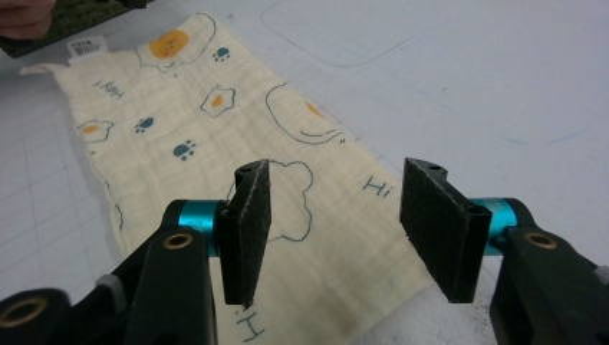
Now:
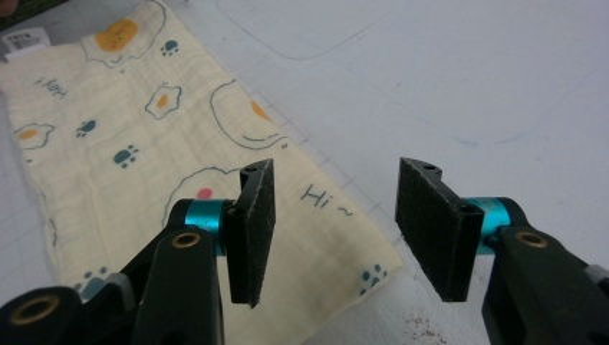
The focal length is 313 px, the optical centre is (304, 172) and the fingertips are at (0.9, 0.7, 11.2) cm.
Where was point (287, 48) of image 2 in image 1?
[334, 56]
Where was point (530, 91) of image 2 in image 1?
[575, 96]
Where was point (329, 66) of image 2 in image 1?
[375, 73]
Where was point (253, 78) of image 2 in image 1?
[301, 83]
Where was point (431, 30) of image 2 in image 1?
[470, 42]
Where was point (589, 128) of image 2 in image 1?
out of view
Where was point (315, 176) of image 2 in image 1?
[374, 168]
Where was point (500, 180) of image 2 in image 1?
[555, 177]
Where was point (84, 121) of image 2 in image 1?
[142, 118]
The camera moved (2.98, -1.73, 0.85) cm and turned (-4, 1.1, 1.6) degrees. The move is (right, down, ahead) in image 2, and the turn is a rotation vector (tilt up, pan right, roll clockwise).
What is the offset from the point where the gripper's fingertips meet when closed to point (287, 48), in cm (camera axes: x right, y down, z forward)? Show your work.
Match in image 1: (334, 56)
Lens distortion: small
Without the rotation = (334, 56) rotated by (4, -1.1, -1.6) degrees = (325, 30)
Disparity in x = 325 - 287 = 38 px
Pixels from centre = 325 - 304 = 21 px
Depth = (focal length * move right - pixels from centre * move ahead) / disparity = (313 * 2.98 - 21 * 0.85) / 38 = (932.74 - 17.85) / 38 = 914.89 / 38 = 24.1 cm
Right of the camera = (x - centre x) * depth / focal length = (287 - 304) * 24.1 / 313 = -1.3 cm
Down from the camera = (y - centre y) * depth / focal length = (48 - 172) * 24.1 / 313 = -9.5 cm
From the fingertips = (right, down, depth) - fingertips = (-1.3, -9.5, 24.1) - (0.9, 0.7, 11.2) = (-2.2, -10.2, 12.9) cm
Between the fingers? no
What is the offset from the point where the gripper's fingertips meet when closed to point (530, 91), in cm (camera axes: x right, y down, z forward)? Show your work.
Match in image 1: (575, 96)
Lens distortion: small
Without the rotation = (575, 96) rotated by (4, -1.1, -1.6) degrees = (567, 66)
Disparity in x = 567 - 530 = 37 px
Pixels from centre = 567 - 304 = 263 px
Depth = (focal length * move right - pixels from centre * move ahead) / disparity = (313 * 2.98 - 263 * 0.85) / 37 = (932.74 - 223.55) / 37 = 709.19 / 37 = 19.2 cm
Right of the camera = (x - centre x) * depth / focal length = (530 - 304) * 19.2 / 313 = 13.9 cm
Down from the camera = (y - centre y) * depth / focal length = (91 - 172) * 19.2 / 313 = -5.0 cm
From the fingertips = (right, down, depth) - fingertips = (13.9, -5.0, 19.2) - (0.9, 0.7, 11.2) = (13.0, -5.7, 8.0) cm
Between the fingers? no
